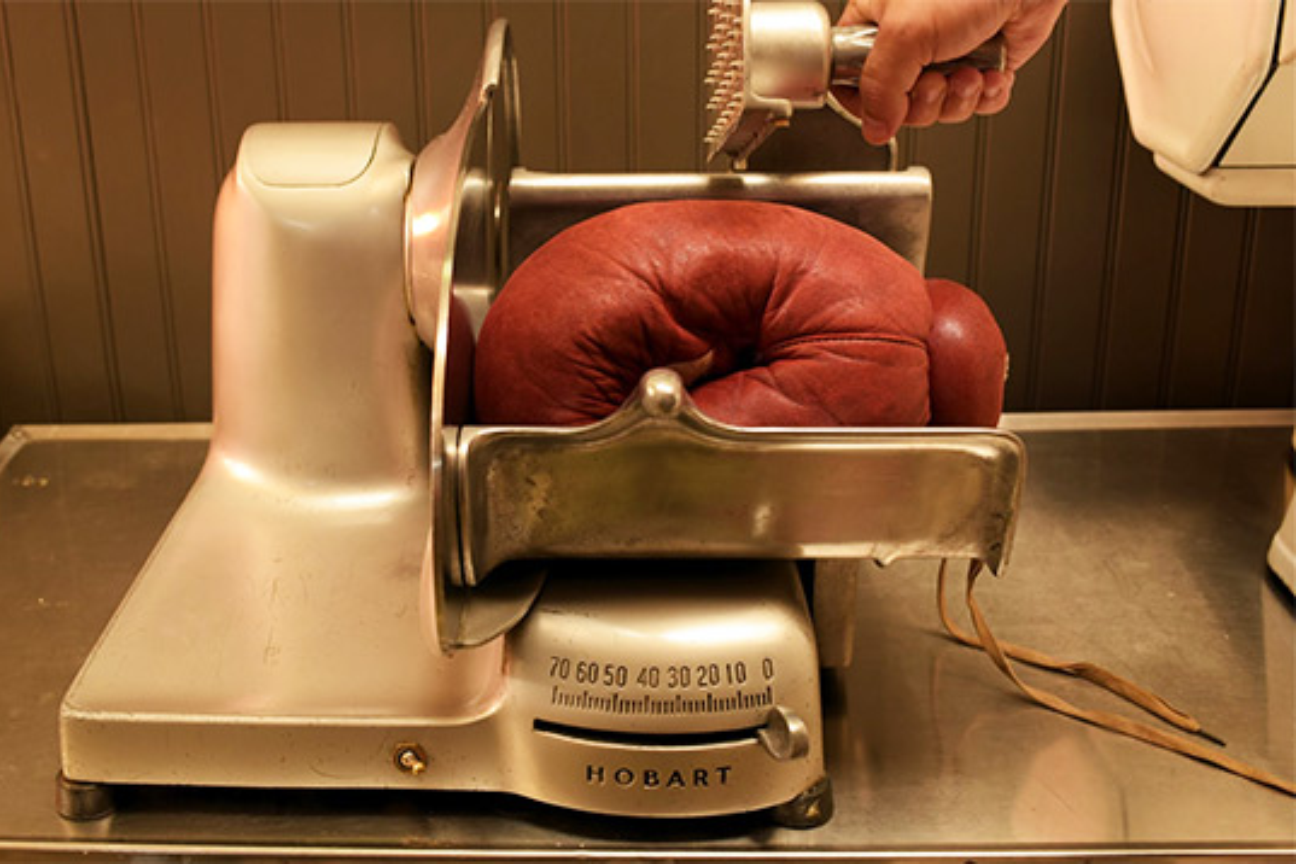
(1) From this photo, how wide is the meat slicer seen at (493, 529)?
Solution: 1.5 feet
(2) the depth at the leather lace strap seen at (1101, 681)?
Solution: 4.8 feet
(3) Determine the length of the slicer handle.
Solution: 0.3 feet
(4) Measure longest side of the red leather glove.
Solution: 0.9 feet
